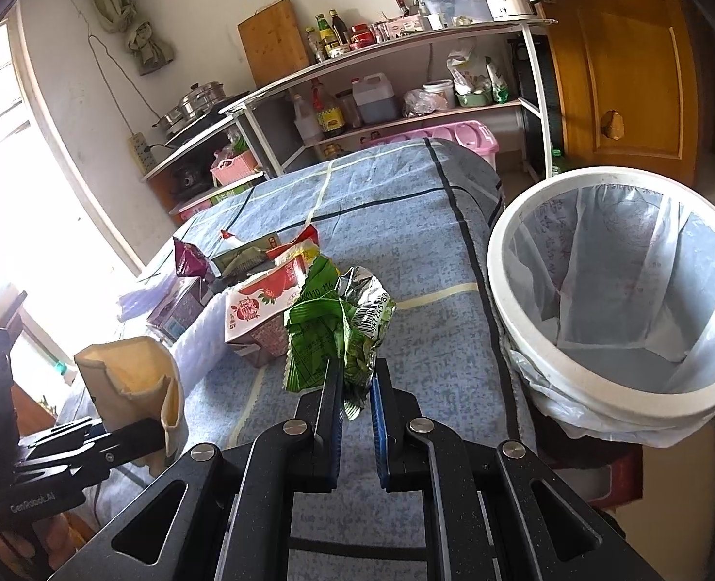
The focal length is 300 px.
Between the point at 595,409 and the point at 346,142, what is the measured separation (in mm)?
1399

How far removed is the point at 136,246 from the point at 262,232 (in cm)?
126.5

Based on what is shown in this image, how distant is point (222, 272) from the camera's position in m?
0.308

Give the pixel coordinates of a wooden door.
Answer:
[623, 66]

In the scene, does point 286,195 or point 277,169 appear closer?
point 286,195

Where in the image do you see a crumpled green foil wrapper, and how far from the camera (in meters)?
[336, 328], 0.128 meters

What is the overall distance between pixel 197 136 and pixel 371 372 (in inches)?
49.43

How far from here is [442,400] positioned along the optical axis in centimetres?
14.2

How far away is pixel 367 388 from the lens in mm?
111

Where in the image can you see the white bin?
(618, 298)

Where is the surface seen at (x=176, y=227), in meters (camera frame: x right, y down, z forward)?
(-0.977, -0.346, 1.376)

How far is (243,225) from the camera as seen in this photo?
16.76 inches

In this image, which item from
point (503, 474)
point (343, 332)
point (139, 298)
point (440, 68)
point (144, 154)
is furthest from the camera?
point (144, 154)

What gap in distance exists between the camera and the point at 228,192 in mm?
1239

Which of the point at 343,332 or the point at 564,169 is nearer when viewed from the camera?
the point at 343,332

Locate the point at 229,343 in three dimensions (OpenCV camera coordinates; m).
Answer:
(-0.087, 0.036, 0.187)

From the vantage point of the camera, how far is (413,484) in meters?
0.065

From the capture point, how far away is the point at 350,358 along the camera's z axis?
0.113 m

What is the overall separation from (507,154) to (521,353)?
137.3cm

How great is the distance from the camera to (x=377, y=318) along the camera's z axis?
118 mm
